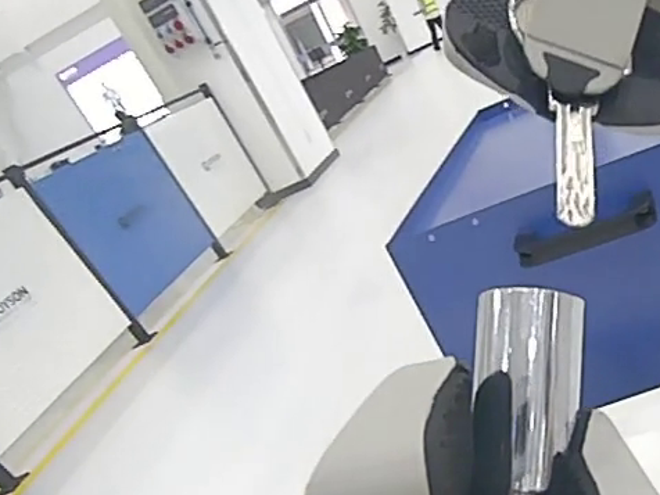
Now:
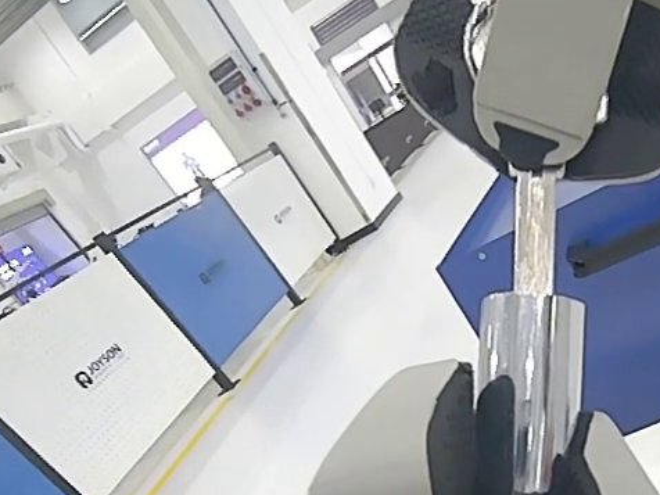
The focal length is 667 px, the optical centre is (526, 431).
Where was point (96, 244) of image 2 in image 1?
[5, 178]
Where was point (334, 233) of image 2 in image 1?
[265, 185]
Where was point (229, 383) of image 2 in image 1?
[145, 335]
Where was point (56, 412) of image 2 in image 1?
out of view
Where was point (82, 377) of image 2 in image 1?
out of view
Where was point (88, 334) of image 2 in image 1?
out of view
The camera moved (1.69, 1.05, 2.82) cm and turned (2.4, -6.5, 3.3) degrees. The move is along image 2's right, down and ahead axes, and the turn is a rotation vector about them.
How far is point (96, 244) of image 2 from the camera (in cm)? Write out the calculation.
Same point in image 1: (5, 178)
Lens distortion: too large to triangulate
Depth ≈ 393.5 cm
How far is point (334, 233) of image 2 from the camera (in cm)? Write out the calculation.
Same point in image 1: (265, 185)
Lens distortion: small
Without the rotation = (265, 185) rotated by (-2.4, 6.5, -3.3) degrees = (340, 237)
Shift in x = 340 - 334 = 6 px, too small to triangulate
Depth ≈ 635.3 cm
